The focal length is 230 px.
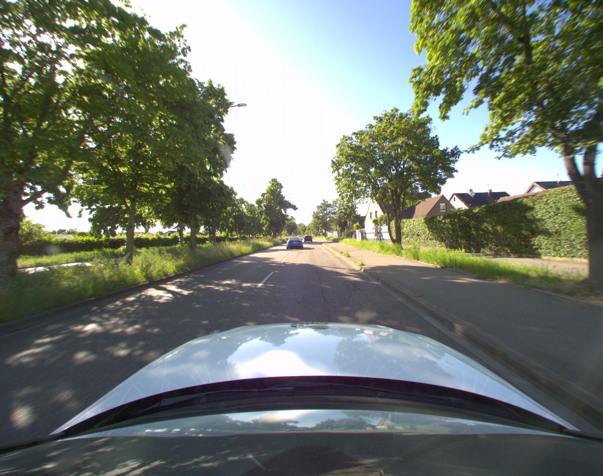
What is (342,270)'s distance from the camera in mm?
10104

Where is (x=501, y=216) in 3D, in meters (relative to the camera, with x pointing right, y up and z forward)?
(8.66, 0.92, 9.93)

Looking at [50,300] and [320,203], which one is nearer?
[50,300]

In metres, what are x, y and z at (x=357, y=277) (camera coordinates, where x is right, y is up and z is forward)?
(2.00, -1.38, 8.37)

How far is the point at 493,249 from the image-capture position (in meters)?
10.9

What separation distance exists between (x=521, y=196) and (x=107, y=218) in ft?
113

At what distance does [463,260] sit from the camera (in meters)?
7.71

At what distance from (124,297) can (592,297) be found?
33.5ft

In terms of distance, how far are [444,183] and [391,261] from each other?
276 inches

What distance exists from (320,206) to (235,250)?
52.5 m

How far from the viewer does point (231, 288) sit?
701cm

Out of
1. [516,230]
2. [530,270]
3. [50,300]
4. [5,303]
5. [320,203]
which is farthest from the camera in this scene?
[320,203]

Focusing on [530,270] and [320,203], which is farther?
[320,203]

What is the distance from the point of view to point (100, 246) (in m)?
32.9

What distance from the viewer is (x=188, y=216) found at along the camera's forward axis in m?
14.5

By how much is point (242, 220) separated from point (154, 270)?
186 ft

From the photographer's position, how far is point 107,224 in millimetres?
27818

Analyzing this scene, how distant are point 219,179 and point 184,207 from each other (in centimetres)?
278

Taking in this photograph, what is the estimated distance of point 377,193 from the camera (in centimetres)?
1556

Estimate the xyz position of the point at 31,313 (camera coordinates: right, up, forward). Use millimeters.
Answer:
(-5266, -1446, 4718)

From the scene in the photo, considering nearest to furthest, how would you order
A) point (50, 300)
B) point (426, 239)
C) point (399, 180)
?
point (50, 300)
point (399, 180)
point (426, 239)

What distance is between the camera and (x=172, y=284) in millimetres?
8005

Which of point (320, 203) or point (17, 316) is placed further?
point (320, 203)
